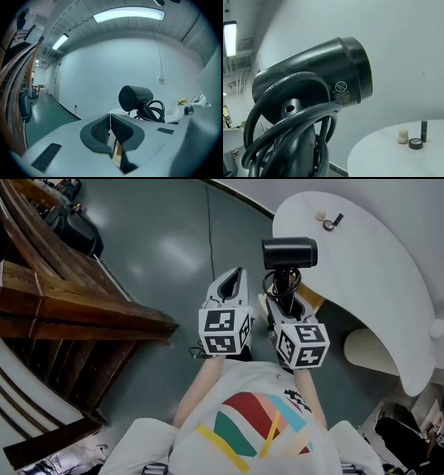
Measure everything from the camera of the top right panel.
the hair dryer at column 316, row 89 depth value (m) = 0.111
closer: the surface at column 240, row 55 or the surface at column 401, row 73 = surface at column 401, row 73
distance camera to the surface at column 374, row 173 (m) = 0.340
farther target (the surface at column 369, row 159, the surface at column 343, row 113) = surface at column 343, row 113
